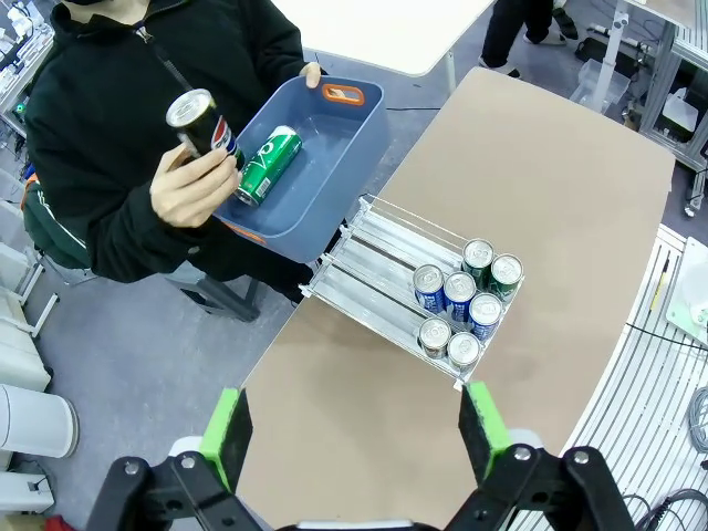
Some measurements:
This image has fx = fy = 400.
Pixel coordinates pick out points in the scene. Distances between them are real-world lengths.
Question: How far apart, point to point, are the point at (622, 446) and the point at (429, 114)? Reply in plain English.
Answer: 190.0 cm

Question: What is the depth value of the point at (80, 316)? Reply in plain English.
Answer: About 212.8 cm from the camera.

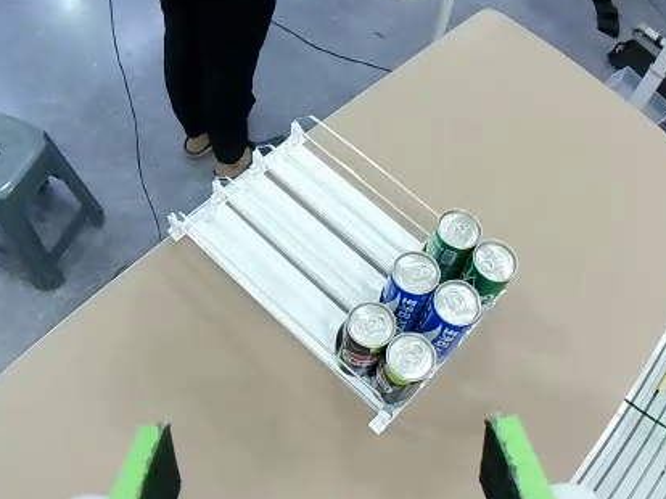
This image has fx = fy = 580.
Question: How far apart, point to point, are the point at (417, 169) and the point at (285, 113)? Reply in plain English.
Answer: 131.7 cm

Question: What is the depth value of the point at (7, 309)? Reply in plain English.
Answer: About 159.3 cm from the camera.

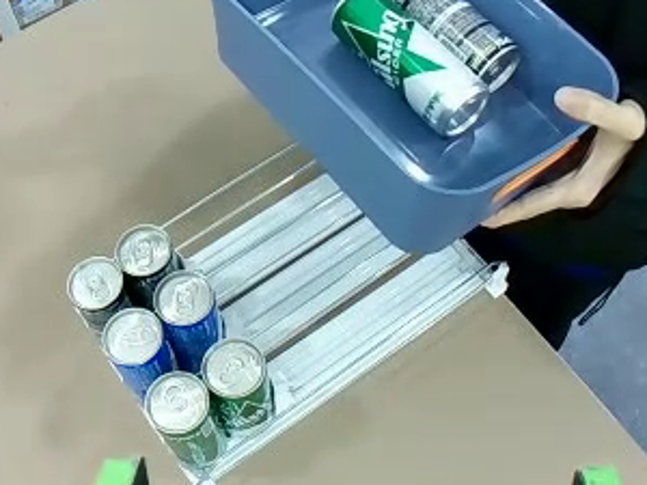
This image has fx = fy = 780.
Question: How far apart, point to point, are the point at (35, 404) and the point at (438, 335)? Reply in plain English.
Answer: 42.0 cm

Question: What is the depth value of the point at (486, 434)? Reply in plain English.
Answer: About 72.8 cm from the camera.

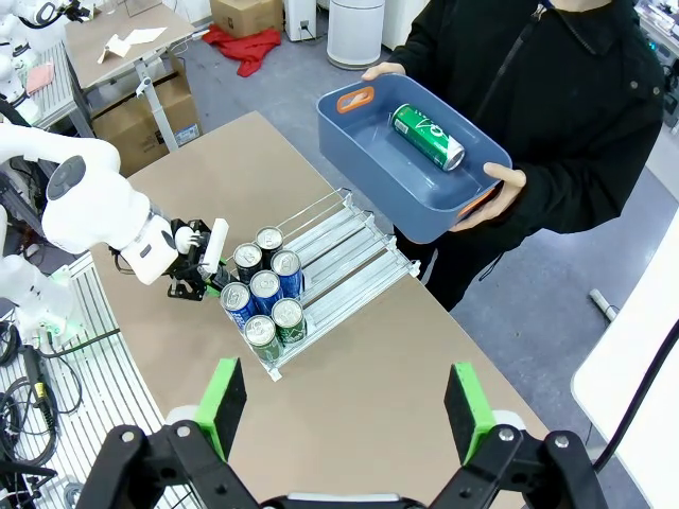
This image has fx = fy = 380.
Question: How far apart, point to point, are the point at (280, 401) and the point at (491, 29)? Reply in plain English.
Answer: 77.7 cm

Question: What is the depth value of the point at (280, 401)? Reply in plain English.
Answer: About 68.5 cm from the camera.

